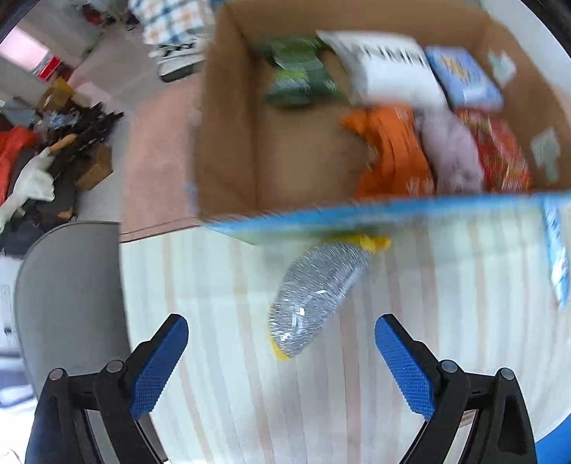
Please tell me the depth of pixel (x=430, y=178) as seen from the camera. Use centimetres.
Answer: 16.1
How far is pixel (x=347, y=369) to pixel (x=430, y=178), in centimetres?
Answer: 17.5
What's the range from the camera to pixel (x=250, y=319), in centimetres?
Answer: 20.4
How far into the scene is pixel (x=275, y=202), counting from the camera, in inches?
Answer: 8.1
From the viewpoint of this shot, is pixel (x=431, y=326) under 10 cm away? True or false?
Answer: false
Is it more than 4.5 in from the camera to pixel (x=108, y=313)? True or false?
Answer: true
